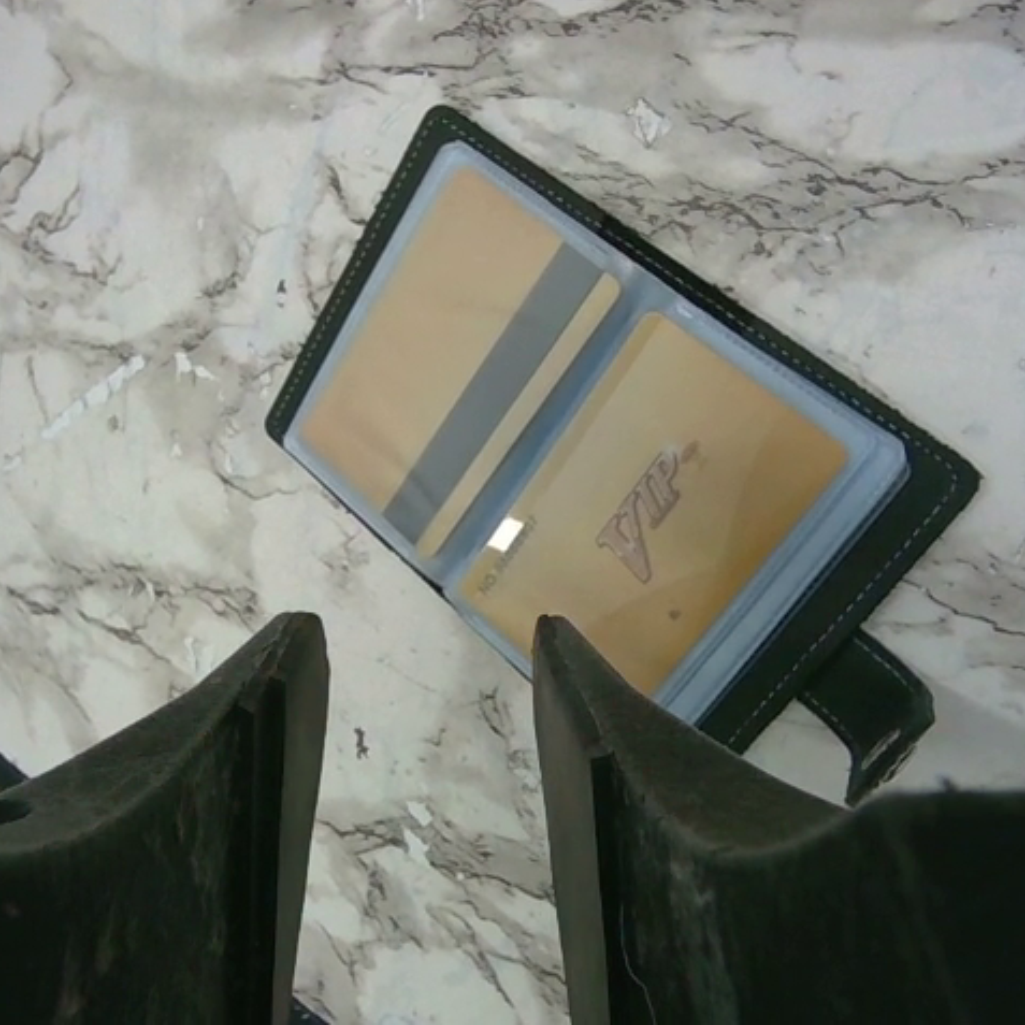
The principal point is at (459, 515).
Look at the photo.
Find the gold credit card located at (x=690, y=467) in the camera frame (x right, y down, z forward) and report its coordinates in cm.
(5.2, -1.1, 20.7)
